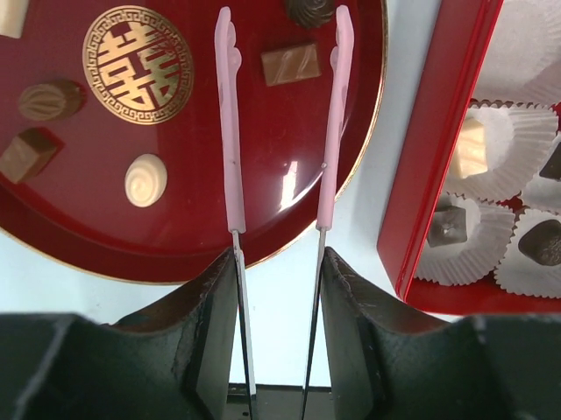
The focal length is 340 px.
Which side should I shove the dark square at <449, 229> from, right or left, so it slides out of the frame across the closer side edge?
A. left B. right
=> A
Pushing it toward the image centre, which direction does the dark square go: left or right?
A. right B. left
=> B
To look directly at the red plate at <73, 213>, should a person facing the camera head-on turn right or left?
A. right B. left
=> A
Would you need to add to the red plate at <73, 213>'s x-coordinate to reach the centre's x?
A. no B. yes
=> B
